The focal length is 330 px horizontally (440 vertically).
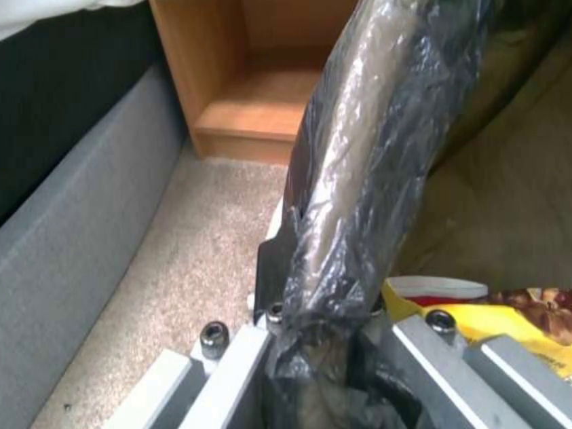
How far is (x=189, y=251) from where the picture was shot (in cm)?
66.4

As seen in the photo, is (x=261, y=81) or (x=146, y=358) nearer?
(x=146, y=358)

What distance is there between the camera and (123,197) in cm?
63.2

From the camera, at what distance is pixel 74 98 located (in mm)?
525

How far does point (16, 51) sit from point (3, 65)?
0.024 meters

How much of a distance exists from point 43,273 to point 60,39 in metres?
0.265

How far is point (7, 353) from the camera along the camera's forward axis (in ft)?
1.491

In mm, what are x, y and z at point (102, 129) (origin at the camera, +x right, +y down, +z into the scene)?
(-323, -112, 576)

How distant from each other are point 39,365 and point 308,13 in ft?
2.686

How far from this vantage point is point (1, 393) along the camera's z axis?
0.453 meters

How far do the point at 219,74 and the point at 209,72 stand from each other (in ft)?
0.143

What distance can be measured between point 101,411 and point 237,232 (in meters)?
0.325

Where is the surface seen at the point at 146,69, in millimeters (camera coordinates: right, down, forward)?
(-281, -220, 668)

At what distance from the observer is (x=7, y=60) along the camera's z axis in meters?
0.421

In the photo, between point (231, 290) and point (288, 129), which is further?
point (288, 129)

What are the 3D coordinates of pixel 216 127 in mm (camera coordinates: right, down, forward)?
(-160, -151, 771)

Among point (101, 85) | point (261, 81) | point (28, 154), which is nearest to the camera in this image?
point (28, 154)

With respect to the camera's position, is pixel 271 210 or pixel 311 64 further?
pixel 311 64

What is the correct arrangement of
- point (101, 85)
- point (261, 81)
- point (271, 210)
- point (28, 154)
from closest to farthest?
point (28, 154), point (101, 85), point (271, 210), point (261, 81)

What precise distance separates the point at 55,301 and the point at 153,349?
163mm

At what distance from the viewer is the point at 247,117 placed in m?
0.773

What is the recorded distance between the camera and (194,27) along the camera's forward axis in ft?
2.438

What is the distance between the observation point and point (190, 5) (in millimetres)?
722
